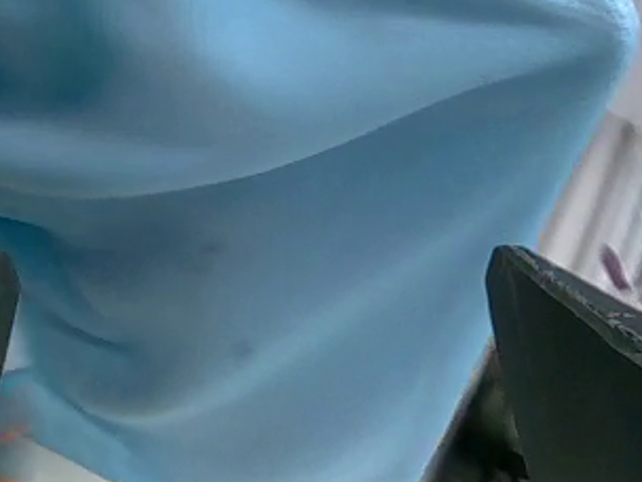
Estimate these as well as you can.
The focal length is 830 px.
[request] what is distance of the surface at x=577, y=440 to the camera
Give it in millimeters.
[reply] Approx. 116 millimeters.
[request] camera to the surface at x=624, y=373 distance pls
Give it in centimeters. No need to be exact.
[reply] Approx. 10 centimeters.
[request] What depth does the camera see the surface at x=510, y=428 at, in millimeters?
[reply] Approx. 539 millimeters.
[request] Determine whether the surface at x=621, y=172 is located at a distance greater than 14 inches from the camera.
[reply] Yes.
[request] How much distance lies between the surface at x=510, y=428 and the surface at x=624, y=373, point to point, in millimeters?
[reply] Approx. 458 millimeters.
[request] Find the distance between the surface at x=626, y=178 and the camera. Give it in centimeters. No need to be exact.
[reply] Approx. 69 centimeters.
